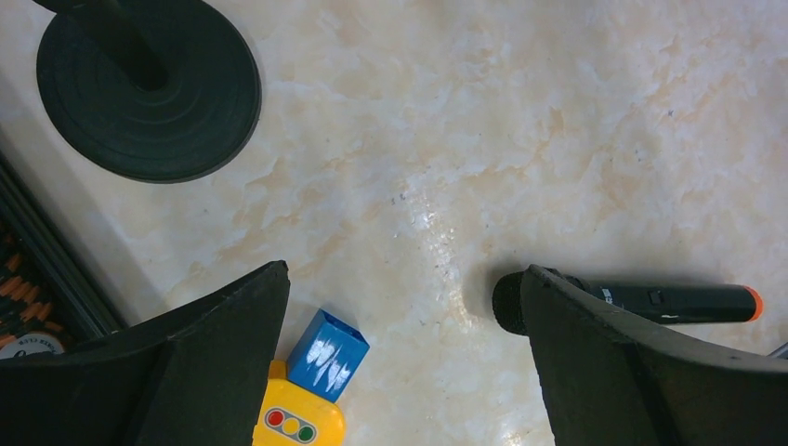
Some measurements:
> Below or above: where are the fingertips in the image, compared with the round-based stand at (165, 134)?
In the image, the fingertips are below the round-based stand at (165, 134).
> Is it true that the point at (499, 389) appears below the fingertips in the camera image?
Yes.
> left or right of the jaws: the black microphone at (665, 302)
Right, I think.
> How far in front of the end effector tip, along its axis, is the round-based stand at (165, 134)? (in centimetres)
Roughly 9.5 cm ahead of the tips.
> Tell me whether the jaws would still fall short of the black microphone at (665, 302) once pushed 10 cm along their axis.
No.
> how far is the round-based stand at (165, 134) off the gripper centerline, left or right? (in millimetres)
Approximately 128 mm left.
